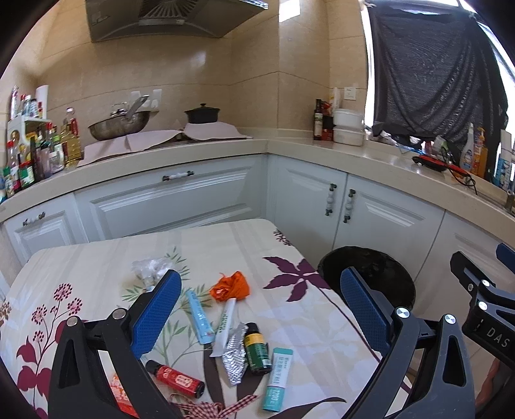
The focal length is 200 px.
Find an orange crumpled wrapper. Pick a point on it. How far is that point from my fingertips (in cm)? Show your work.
Where the fingertips would meet: at (259, 268), depth ≈ 13.1 cm
Orange crumpled wrapper: at (232, 287), depth ≈ 27.2 cm
Ahead = object depth - fingertip depth = 27.2 - 13.1 = 14.1 cm
Right of the fingertips ≈ -4.0 cm
Down from the fingertips ≈ 6.7 cm
Distance = sqrt(ahead^2 + right^2 + down^2) = sqrt(14.1^2 + (-4.0)^2 + 6.7^2) = 16.1 cm
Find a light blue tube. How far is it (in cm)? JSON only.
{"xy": [200, 317], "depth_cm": 23.7}
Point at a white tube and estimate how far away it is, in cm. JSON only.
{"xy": [225, 326], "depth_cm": 22.3}
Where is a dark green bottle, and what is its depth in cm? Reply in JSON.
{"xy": [256, 348], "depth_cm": 18.9}
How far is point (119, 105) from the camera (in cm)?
61.7
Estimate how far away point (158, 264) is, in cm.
29.8
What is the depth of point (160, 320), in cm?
8.0
